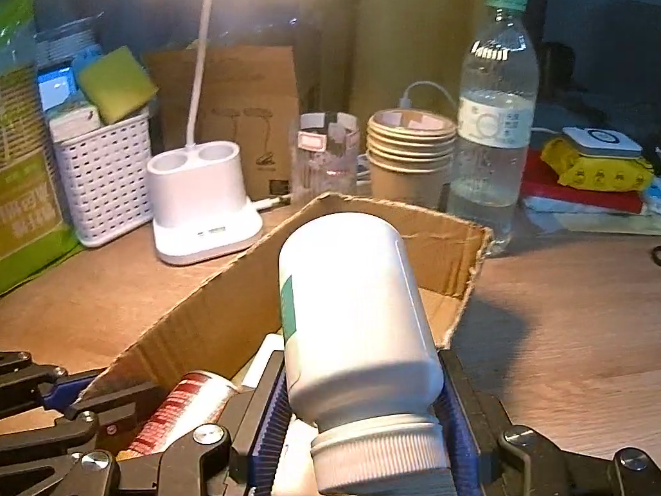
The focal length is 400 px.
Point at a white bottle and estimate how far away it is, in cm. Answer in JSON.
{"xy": [362, 364], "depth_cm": 8.8}
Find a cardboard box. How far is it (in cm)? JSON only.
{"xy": [223, 321], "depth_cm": 22.0}
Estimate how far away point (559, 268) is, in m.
0.342
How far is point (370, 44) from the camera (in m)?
0.420
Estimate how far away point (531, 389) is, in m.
0.236
